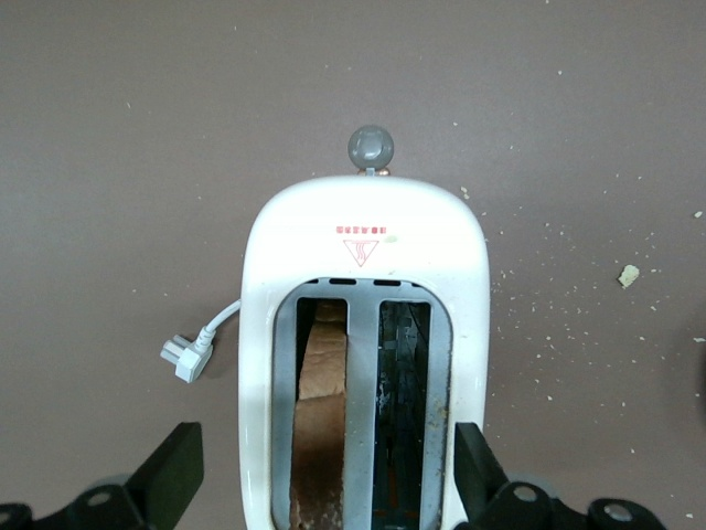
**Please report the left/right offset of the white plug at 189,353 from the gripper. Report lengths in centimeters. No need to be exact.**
Around 13 cm to the left.

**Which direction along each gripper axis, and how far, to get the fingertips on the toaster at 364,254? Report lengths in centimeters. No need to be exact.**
Measured from the fingertips in the gripper frame, the toaster at 364,254 lies 1 cm to the right, 7 cm up and 5 cm forward.

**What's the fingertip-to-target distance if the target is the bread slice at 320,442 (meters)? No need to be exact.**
The fingertips are 0.01 m from the bread slice at 320,442.

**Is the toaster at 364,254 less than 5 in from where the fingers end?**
yes

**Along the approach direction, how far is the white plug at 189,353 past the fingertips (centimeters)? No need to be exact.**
Roughly 19 cm ahead of the tips.

